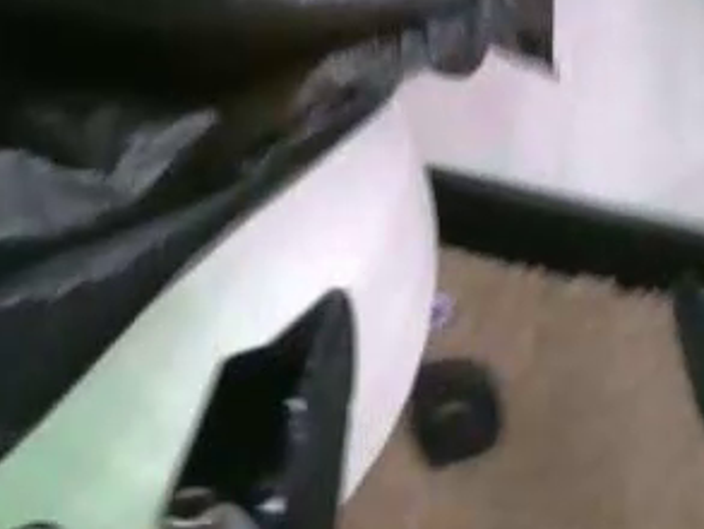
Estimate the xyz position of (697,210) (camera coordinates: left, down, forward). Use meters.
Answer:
(-0.231, -0.027, 0.504)

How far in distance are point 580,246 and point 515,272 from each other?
0.051 metres

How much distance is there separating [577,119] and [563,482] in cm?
17.7

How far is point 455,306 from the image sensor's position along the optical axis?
567mm

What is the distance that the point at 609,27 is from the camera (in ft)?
1.530

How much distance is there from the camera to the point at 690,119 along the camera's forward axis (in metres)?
0.475

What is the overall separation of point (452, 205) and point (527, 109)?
0.085 m

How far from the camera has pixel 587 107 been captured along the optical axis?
1.642 ft

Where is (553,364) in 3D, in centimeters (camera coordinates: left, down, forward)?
(-13.9, 5.2, 52.8)

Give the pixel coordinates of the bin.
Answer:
[303, 296]

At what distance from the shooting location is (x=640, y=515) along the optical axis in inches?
18.04

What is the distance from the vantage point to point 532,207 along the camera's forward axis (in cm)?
55.4

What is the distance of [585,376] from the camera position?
0.520 meters

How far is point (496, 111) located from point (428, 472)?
18.7 cm

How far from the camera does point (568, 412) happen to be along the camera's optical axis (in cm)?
50.6
